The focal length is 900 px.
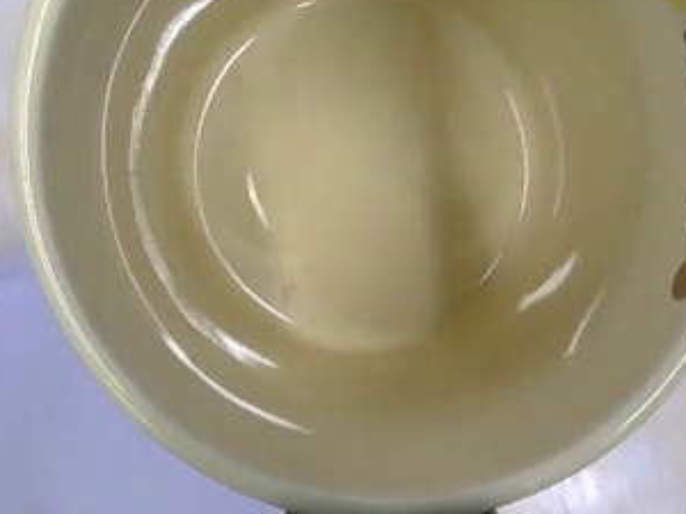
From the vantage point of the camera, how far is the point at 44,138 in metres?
0.105

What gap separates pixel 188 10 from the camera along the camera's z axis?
0.415 feet

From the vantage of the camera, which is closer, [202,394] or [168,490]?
[202,394]

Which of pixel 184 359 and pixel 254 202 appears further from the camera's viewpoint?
pixel 254 202

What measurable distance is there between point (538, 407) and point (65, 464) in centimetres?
21.6

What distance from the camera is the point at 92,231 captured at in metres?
0.113

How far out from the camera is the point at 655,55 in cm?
11.6

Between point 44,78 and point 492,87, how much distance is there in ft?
0.218

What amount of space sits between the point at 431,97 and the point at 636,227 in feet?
0.128

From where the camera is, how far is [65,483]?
0.289 meters

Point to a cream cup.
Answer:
[387,163]

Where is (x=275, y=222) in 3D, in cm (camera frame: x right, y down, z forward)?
(-1.0, -0.5, 14.2)

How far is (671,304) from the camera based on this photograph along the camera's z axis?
10.7 cm

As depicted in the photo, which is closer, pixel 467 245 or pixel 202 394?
pixel 202 394

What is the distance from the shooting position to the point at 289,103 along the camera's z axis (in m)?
0.141

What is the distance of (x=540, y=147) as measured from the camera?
13.9 cm

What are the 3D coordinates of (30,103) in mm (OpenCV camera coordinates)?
(-34, -16, 103)
